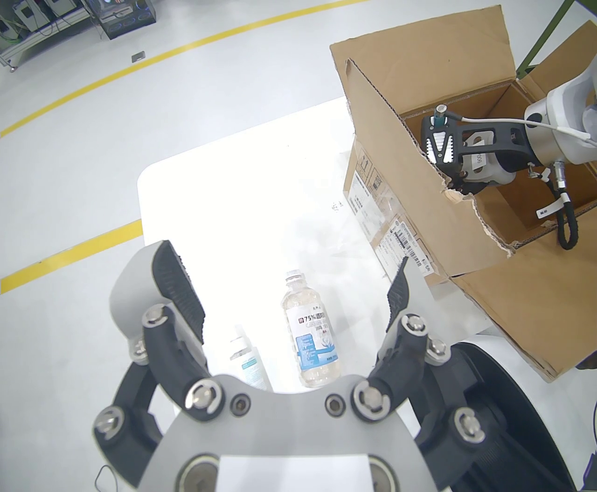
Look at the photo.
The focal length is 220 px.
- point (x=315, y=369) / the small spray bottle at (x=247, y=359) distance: 113 mm
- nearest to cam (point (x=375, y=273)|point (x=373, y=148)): Point (x=373, y=148)
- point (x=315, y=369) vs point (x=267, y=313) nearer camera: Point (x=315, y=369)
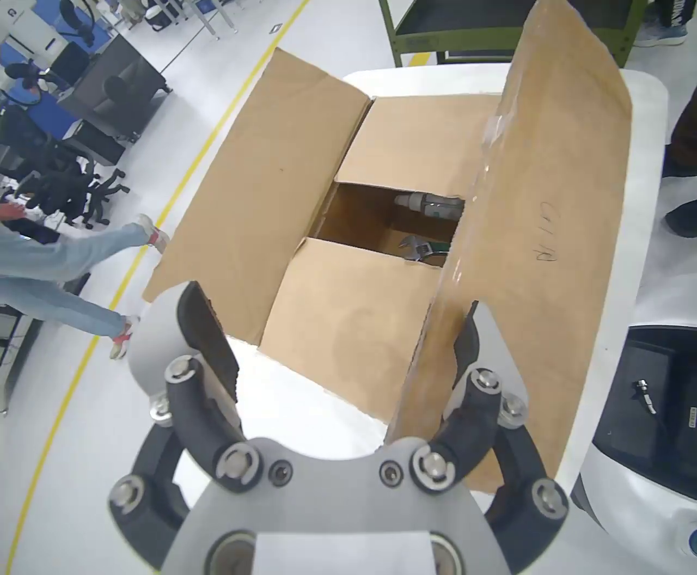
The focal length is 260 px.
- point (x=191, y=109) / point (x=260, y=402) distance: 3009 mm
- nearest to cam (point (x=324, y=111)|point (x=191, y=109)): Point (x=324, y=111)
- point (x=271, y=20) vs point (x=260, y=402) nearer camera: Point (x=260, y=402)
